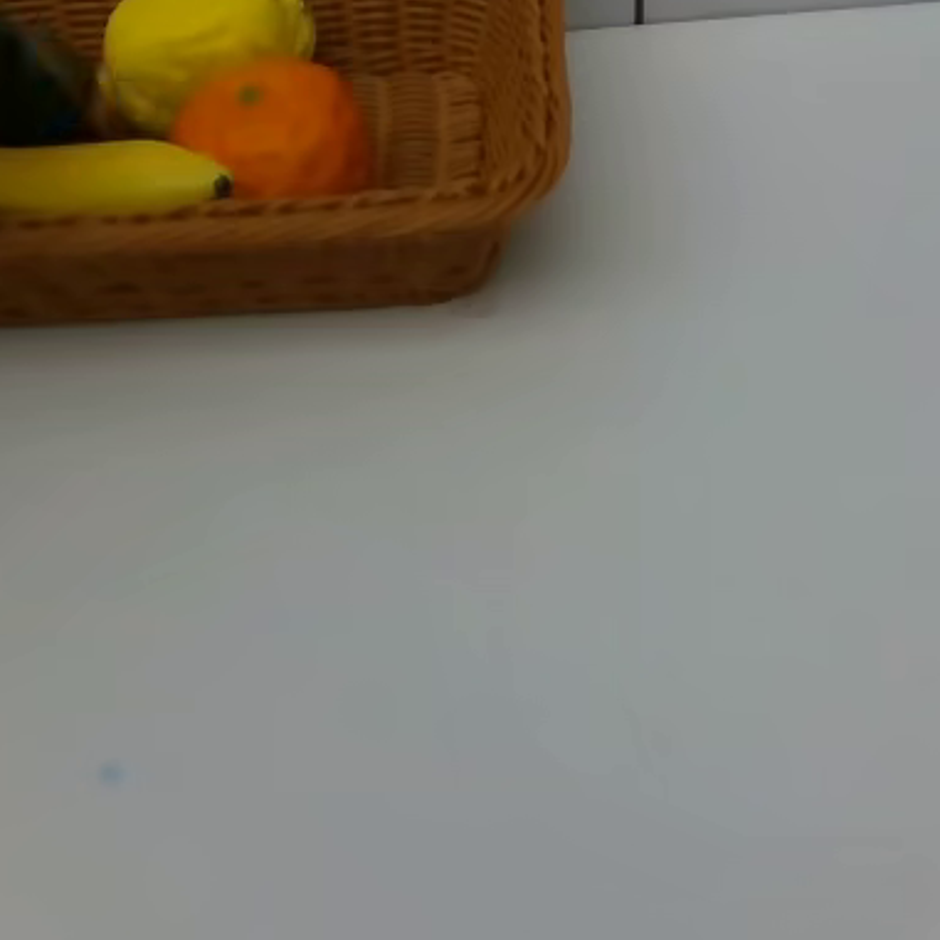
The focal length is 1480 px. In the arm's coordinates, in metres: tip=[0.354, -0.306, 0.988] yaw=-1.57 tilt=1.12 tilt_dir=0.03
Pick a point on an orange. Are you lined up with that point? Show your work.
Orange: at (277, 122)
Going straight down, the gripper lands: below the image
Error right in the image ~ -0.070 m
Error up in the image ~ 0.383 m
Image right, in the arm's axes = (cos(yaw), sin(yaw)) = (cos(-1.57), sin(-1.57)) = (0.001, -1.000)
Image up, in the arm's axes = (-sin(yaw), cos(yaw)) = (1.000, 0.001)
Move = error right * image right + error up * image up = -0.070 * (0.001, -1.000) + 0.383 * (1.000, 0.001) = (0.383, 0.070) m
Target = tip + move = (0.354, -0.306) + (0.383, 0.070) = (0.737, -0.236) m
Length of the move = sqrt(0.383**2 + 0.070**2) = 0.389 m
Lined up (within 0.02 m)? 0.389 >= 0.02, so no
